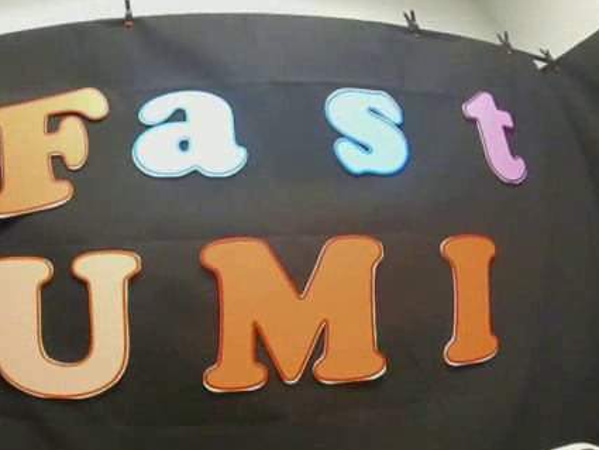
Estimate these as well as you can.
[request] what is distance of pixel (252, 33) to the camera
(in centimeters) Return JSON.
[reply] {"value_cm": 97.4}
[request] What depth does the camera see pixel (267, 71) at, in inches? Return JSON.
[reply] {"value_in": 37.5}
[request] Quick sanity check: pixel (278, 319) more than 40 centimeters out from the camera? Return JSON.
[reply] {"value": true}
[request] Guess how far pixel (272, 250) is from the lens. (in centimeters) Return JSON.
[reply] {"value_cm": 84.7}
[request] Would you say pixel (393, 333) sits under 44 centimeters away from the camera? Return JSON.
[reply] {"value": false}
